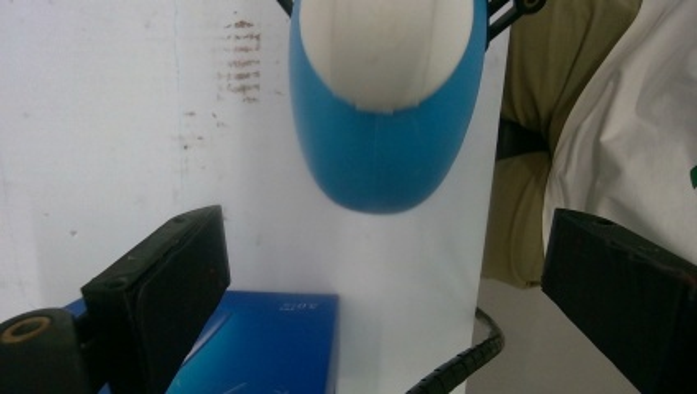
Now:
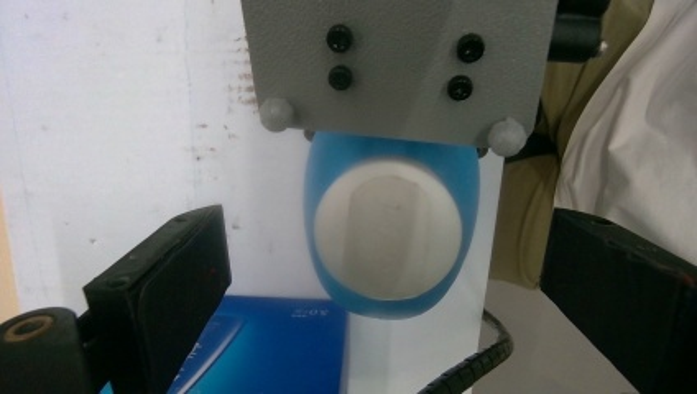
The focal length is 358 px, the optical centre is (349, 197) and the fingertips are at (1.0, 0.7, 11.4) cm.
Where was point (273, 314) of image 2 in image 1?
[260, 307]
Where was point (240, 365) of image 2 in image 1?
[223, 357]
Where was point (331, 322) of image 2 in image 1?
[320, 316]
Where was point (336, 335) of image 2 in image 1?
[325, 329]
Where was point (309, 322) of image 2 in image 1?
[298, 316]
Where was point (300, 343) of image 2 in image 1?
[287, 336]
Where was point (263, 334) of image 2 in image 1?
[249, 327]
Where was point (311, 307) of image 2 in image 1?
[300, 301]
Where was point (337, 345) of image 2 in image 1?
[326, 338]
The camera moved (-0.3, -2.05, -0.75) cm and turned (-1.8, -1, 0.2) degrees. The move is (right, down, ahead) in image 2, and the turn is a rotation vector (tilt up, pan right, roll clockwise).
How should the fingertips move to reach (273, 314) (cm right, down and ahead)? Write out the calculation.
Match in image 1: (260, 307)
Lens distortion: small
Without the rotation = (260, 307) rotated by (1.8, 1, -0.2) degrees = (268, 295)
Parallax in y = 295 - 314 = -19 px
Pixels from centre = 295 - 197 = 98 px
Depth = (focal length · move down - pixels from centre · move ahead) / parallax = (358 · (-2.05) - 98 · (-0.75)) / (-19) = (-733.9 - (-73.5)) / (-19) = -660.4 / (-19) = 34.8 cm
Right of the camera = (x - centre x) · depth / focal length = (273 - 349) · 34.8 / 358 = -7.4 cm
Down from the camera = (y - centre y) · depth / focal length = (314 - 197) · 34.8 / 358 = 11.4 cm
Offset = (right, down, depth) - fingertips = (-7.4, 11.4, 34.8) - (1.0, 0.7, 11.4) = (-8.4, 10.7, 23.4) cm
Is that point where the fingertips would close? no
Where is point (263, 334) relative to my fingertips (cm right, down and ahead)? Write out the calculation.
Match in image 1: (249, 327)
Lens distortion: small
Without the rotation = (249, 327) rotated by (1.8, 1, -0.2) degrees = (257, 314)
Parallax in y = 314 - 334 = -20 px
Pixels from centre = 314 - 197 = 117 px
Depth = (focal length · move down - pixels from centre · move ahead) / parallax = (358 · (-2.05) - 117 · (-0.75)) / (-20) = (-733.9 - (-87.75)) / (-20) = -646.15 / (-20) = 32.3 cm
Right of the camera = (x - centre x) · depth / focal length = (263 - 349) · 32.3 / 358 = -7.8 cm
Down from the camera = (y - centre y) · depth / focal length = (334 - 197) · 32.3 / 358 = 12.4 cm
Offset = (right, down, depth) - fingertips = (-7.8, 12.4, 32.3) - (1.0, 0.7, 11.4) = (-8.8, 11.7, 20.9) cm
Is that point where the fingertips would close? no
